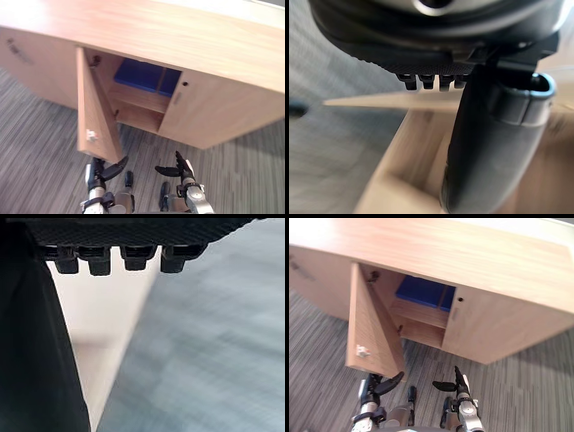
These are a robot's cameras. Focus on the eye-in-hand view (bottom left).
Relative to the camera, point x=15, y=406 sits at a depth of 2.3 inches.
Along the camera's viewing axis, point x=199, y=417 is 25.4 inches out.
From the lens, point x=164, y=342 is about 27.6 inches away.
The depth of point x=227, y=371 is 24.8 inches.
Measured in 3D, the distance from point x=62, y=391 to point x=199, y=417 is 24.5 inches.
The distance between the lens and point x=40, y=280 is 2.4 inches.
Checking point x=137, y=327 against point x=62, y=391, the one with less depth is point x=62, y=391.
